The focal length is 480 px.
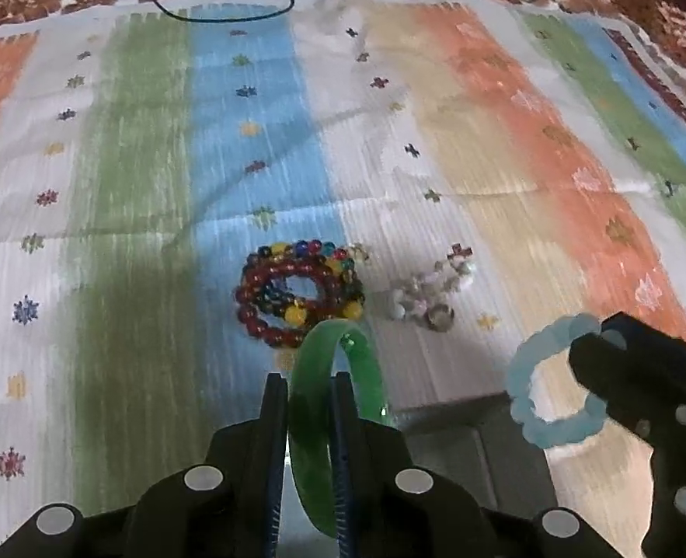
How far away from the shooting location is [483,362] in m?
0.32

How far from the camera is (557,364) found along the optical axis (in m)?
0.32

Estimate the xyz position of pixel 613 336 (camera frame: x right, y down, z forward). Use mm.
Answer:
(84, 18, 130)

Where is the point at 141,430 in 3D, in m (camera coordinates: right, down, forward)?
(-0.120, 0.092, 0.259)

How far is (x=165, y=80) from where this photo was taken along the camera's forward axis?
1.479ft

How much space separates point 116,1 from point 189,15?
13.4 centimetres

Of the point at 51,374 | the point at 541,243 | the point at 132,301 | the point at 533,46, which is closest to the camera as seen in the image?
the point at 51,374

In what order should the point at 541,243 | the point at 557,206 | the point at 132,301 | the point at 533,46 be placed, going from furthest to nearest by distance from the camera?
the point at 533,46
the point at 557,206
the point at 541,243
the point at 132,301

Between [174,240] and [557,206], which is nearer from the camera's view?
[174,240]

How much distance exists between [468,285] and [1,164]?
1.423 feet

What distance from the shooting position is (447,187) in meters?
0.40

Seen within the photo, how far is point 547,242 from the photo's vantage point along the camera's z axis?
0.39m

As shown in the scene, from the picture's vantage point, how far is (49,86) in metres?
0.43

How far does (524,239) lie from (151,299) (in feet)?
0.97

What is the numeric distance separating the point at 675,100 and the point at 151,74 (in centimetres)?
80.0

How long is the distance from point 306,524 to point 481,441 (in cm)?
11.3

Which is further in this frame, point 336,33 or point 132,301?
point 336,33

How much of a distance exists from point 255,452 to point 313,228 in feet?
0.93

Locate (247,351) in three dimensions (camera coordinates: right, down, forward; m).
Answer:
(-0.061, 0.047, 0.303)

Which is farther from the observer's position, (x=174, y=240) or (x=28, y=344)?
(x=174, y=240)

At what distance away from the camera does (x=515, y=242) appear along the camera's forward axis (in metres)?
0.38

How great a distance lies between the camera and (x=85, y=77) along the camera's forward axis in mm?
443

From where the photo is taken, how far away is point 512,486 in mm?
240
